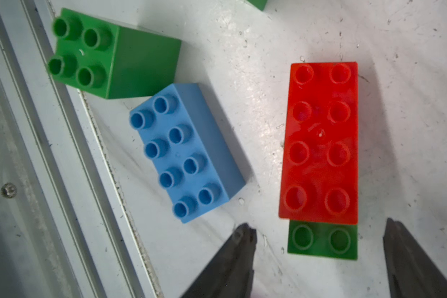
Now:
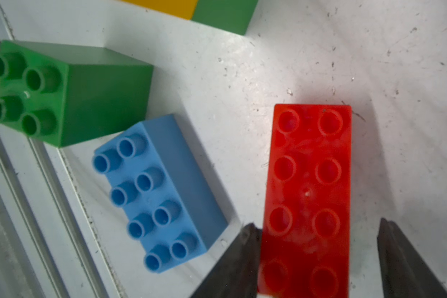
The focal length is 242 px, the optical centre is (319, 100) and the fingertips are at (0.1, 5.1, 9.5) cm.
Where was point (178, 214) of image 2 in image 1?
[204, 166]
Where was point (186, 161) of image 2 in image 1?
[209, 123]
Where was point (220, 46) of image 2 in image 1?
[241, 21]
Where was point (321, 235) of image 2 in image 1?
[334, 164]
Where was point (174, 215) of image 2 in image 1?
[201, 166]
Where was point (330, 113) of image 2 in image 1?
[340, 66]
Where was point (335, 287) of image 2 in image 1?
[346, 204]
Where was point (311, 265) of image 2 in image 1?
[326, 188]
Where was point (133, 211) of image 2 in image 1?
[162, 165]
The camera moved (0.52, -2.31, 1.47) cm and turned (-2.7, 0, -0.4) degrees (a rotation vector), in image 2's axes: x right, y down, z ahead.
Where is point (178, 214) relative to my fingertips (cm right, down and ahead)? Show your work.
Same point in image 1: (204, 166)
Lens distortion: small
Without the rotation = (204, 166) rotated by (2.7, 0, 0.4) degrees = (205, 153)
Shift in y = 153 - 214 = -61 px
Pixels from centre = 153 - 100 = 53 px
Depth = (focal length * move down - pixels from centre * move ahead) / shift = (242 * (-2.31) - 53 * 1.47) / (-61) = (-559.02 - 77.91) / (-61) = -636.93 / (-61) = 10.4 cm
Right of the camera ≈ -6.0 cm
Down from the camera ≈ 4.6 cm
From the fingertips = (right, down, depth) - fingertips = (-6.0, 4.6, 10.4) - (0.1, 5.1, 9.5) = (-6.1, -0.5, 0.9) cm
Between the fingers? no
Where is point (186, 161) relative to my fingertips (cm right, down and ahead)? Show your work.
Same point in image 1: (209, 123)
Lens distortion: small
Without the rotation = (209, 123) rotated by (2.7, 0, 0.4) degrees = (209, 111)
Shift in y = 111 - 161 = -50 px
Pixels from centre = 111 - 100 = 11 px
Depth = (focal length * move down - pixels from centre * move ahead) / shift = (242 * (-2.31) - 11 * 1.47) / (-50) = (-559.02 - 16.17) / (-50) = -575.19 / (-50) = 11.5 cm
Right of the camera ≈ -6.3 cm
Down from the camera ≈ 2.7 cm
From the fingertips = (right, down, depth) - fingertips = (-6.3, 2.7, 11.5) - (0.1, 5.1, 9.5) = (-6.4, -2.4, 2.0) cm
Between the fingers? no
